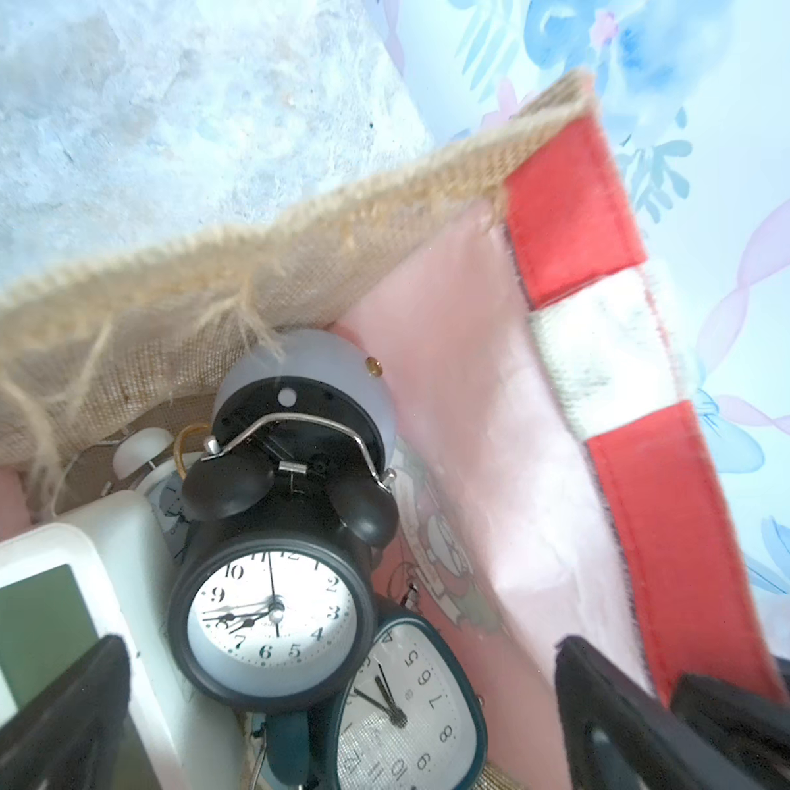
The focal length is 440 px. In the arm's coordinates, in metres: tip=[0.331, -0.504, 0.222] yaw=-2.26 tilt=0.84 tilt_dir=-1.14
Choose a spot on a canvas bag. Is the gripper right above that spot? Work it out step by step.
Canvas bag: pixel (473, 261)
Where the gripper would land: (249, 595)
Error right in the picture ~ 0.043 m
Error up in the picture ~ 0.099 m
Picture right, in the arm's axes = (cos(yaw), sin(yaw)) = (cos(-2.26), sin(-2.26)) = (-0.636, -0.772)
Picture up, in the arm's axes = (-sin(yaw), cos(yaw)) = (0.772, -0.636)
Move = error right * picture right + error up * picture up = 0.043 * (-0.636, -0.772) + 0.099 * (0.772, -0.636) = (0.049, -0.096) m
New position = tip + move = (0.331, -0.504) + (0.049, -0.096) = (0.380, -0.600) m
Distance to move = sqrt(0.049**2 + (-0.096)**2) = 0.108 m
Lined up (within 0.02 m)? 0.108 >= 0.02, so no
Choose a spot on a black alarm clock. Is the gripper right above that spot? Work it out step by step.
Black alarm clock: pixel (288, 503)
Where the gripper would land: (249, 595)
Error right in the picture ~ 0.010 m
Error up in the picture ~ 0.033 m
Picture right, in the arm's axes = (cos(yaw), sin(yaw)) = (cos(-2.26), sin(-2.26)) = (-0.636, -0.772)
Picture up, in the arm's axes = (-sin(yaw), cos(yaw)) = (0.772, -0.636)
Move = error right * picture right + error up * picture up = 0.010 * (-0.636, -0.772) + 0.033 * (0.772, -0.636) = (0.019, -0.029) m
New position = tip + move = (0.331, -0.504) + (0.019, -0.029) = (0.350, -0.533) m
Distance to move = sqrt(0.019**2 + (-0.029)**2) = 0.035 m
Lined up (within 0.02 m)? 0.035 >= 0.02, so no
